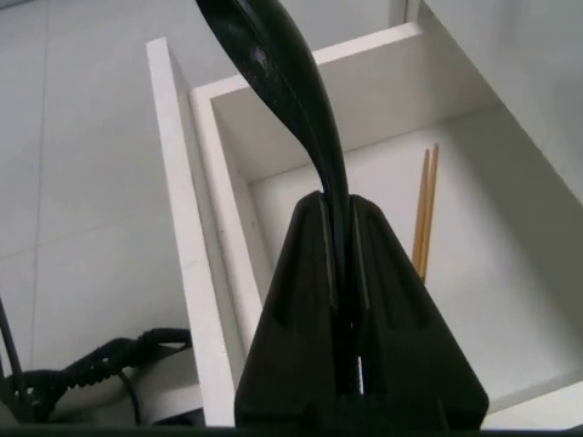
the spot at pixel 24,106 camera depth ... 46 inches
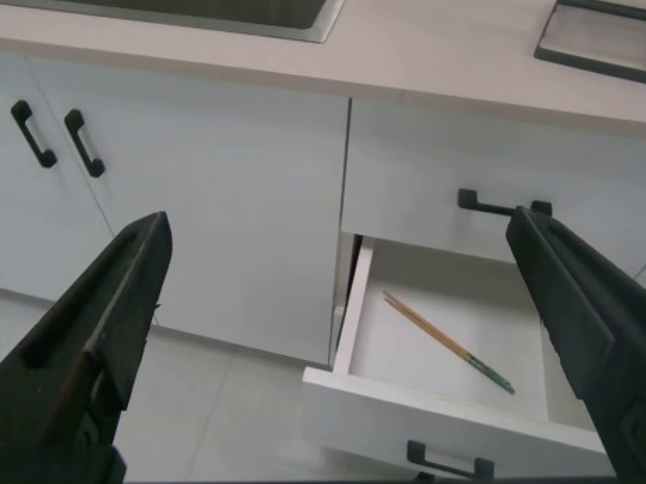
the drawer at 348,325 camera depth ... 21 inches
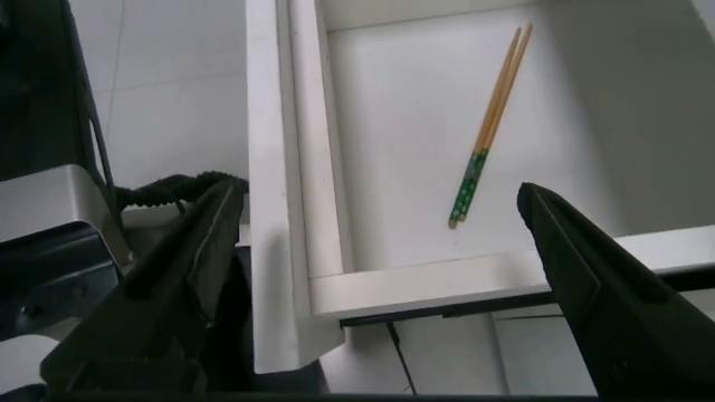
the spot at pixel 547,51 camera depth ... 14 inches
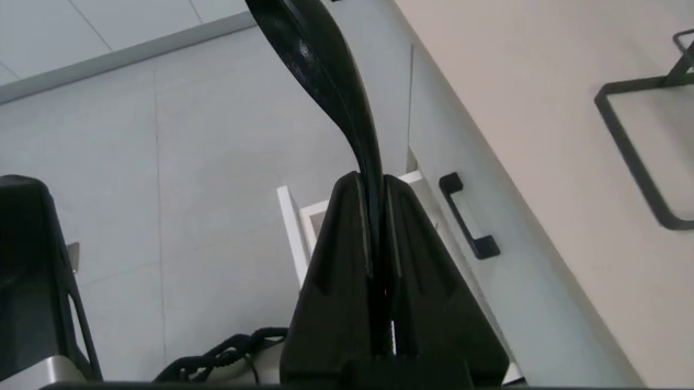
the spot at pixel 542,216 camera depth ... 8 inches
